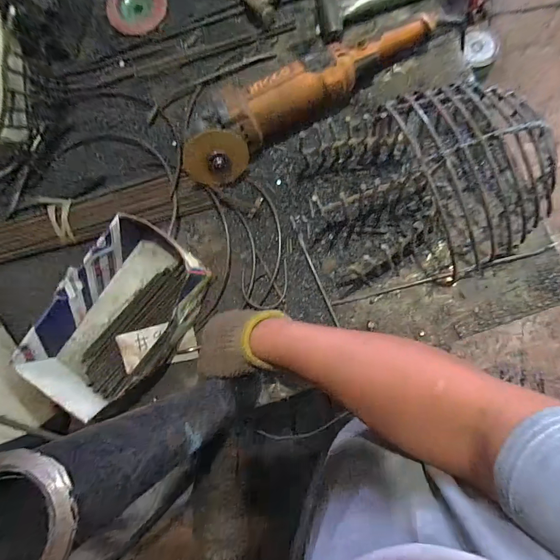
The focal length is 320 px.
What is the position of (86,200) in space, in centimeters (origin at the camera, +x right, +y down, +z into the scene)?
(-28.3, -12.2, 50.8)

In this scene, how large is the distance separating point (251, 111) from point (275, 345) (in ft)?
0.972

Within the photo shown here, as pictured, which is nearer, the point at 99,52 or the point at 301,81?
the point at 301,81

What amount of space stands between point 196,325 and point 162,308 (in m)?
0.053

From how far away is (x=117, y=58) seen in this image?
1.713 ft

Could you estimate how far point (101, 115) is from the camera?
0.517 meters

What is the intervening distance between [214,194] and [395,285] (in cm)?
28.1

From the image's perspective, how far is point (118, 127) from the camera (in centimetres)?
51.2

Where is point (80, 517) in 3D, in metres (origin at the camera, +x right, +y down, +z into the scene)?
(-0.081, 0.098, 0.148)

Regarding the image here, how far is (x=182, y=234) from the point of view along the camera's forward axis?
474mm

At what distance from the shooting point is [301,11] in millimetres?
474

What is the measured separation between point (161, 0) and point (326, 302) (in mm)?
551

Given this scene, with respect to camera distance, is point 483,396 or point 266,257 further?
point 266,257

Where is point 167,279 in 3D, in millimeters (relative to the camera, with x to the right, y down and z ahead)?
(-152, -3, 466)

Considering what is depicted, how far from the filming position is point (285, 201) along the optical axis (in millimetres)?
448

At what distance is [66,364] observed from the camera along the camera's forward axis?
1.574ft

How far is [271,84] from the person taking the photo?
1.319ft

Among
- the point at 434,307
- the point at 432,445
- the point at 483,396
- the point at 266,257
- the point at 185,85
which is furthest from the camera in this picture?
the point at 185,85

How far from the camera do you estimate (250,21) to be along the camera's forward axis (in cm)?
48.5

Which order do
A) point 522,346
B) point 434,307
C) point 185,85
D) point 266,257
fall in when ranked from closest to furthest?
point 434,307 → point 266,257 → point 185,85 → point 522,346

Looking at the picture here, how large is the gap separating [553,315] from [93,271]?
1.481 metres

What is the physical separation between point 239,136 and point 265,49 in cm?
18.8

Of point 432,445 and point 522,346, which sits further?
point 522,346
